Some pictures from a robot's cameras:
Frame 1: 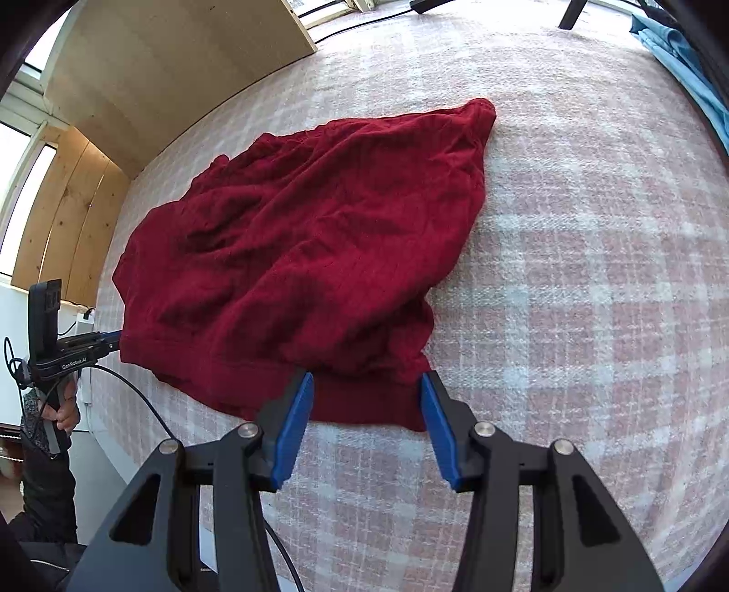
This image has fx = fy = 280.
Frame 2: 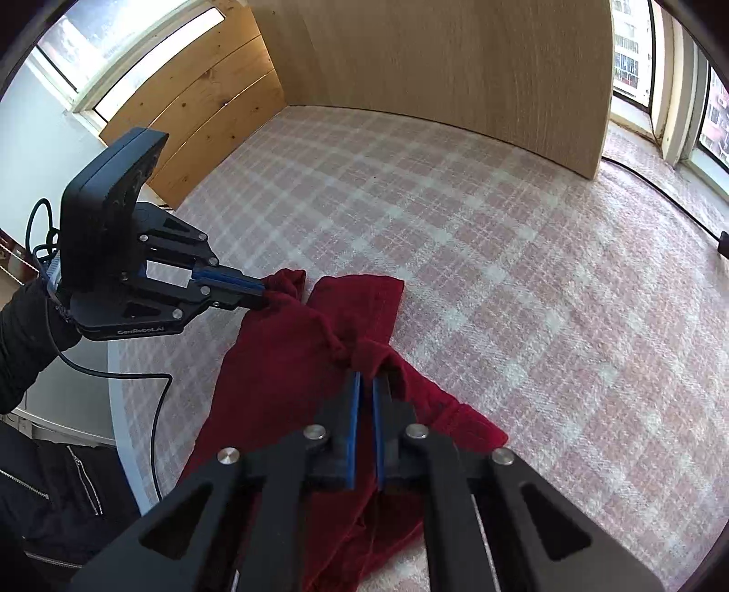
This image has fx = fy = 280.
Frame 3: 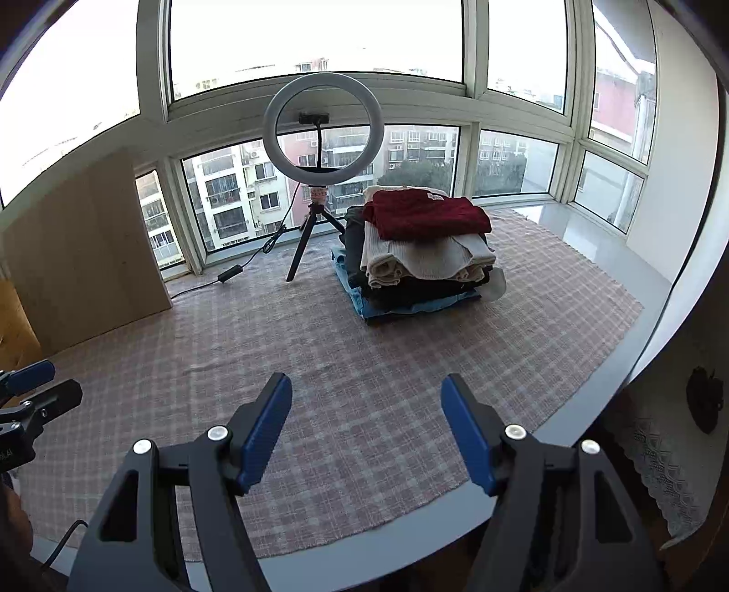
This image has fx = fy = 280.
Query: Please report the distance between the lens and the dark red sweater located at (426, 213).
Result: 17.4 in
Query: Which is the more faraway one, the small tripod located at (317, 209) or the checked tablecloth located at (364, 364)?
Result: the small tripod
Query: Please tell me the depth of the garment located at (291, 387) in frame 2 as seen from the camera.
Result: 6.3 in
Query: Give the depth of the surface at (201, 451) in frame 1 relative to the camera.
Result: 2.7 in
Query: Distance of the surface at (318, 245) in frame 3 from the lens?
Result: 28.3 in
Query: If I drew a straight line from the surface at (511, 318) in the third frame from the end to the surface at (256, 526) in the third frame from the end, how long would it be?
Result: 5.2 in
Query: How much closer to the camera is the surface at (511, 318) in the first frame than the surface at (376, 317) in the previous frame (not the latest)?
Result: 1.8 in
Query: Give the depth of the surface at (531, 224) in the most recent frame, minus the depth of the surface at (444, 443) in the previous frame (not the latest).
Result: 31.3 in
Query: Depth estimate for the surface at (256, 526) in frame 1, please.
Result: 1.8 in
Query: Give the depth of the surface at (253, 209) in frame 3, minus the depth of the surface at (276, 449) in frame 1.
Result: 23.8 in
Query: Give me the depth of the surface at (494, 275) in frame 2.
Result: 6.2 in
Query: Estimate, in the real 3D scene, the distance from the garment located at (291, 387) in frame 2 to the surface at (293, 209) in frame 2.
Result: 7.1 in
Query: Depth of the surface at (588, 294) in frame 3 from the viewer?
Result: 22.9 in
